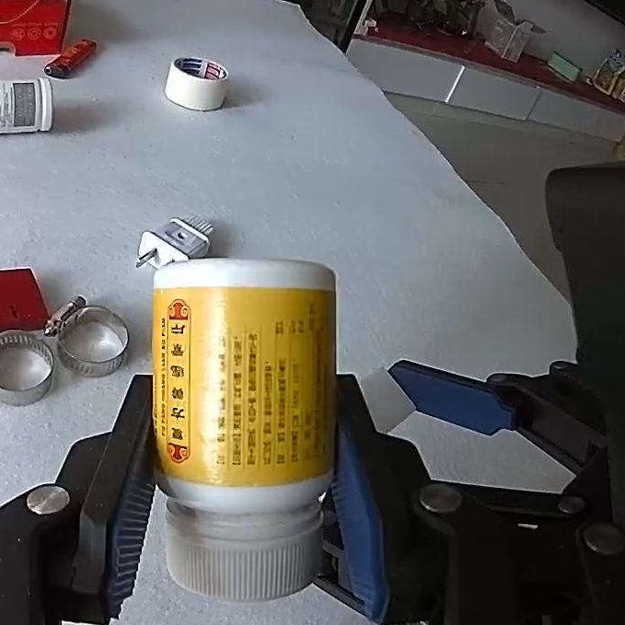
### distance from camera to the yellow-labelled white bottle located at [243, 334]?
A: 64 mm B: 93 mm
B

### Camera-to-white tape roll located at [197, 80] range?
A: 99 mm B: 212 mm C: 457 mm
C

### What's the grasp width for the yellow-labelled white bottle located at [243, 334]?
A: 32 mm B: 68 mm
A

